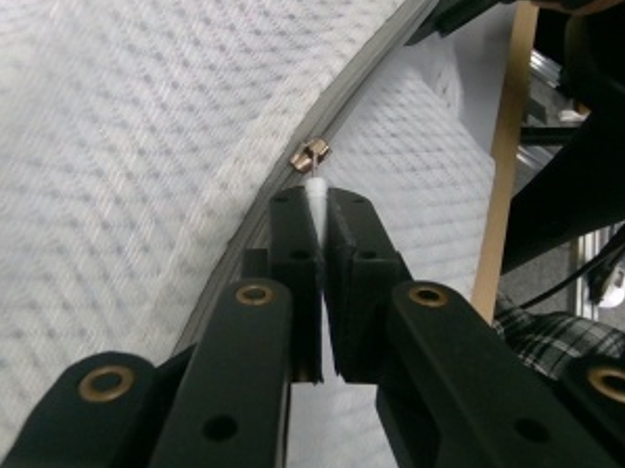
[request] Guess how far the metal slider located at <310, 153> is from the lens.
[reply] ~15.9 centimeters.
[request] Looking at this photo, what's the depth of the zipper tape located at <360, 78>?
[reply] ~17.3 centimeters.
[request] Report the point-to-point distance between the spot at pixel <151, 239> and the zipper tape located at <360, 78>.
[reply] ~9.8 centimeters.
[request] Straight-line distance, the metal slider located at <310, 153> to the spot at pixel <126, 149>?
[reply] ~6.1 centimeters.
